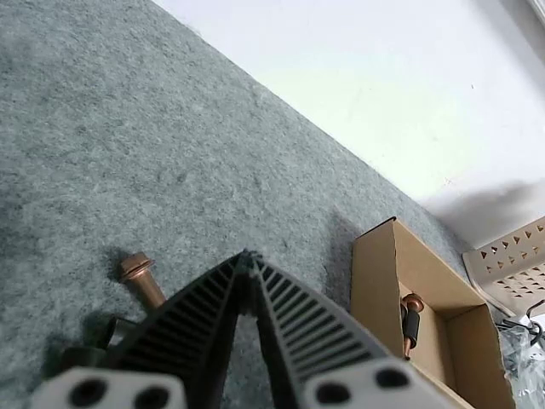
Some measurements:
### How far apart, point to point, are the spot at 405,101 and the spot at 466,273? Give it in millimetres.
288 millimetres

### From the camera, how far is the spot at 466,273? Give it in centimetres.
57.8 centimetres

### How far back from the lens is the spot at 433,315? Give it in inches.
16.1 inches

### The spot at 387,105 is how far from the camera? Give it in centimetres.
46.0 centimetres

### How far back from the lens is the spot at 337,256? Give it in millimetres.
350 millimetres

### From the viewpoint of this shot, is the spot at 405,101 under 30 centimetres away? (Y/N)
N

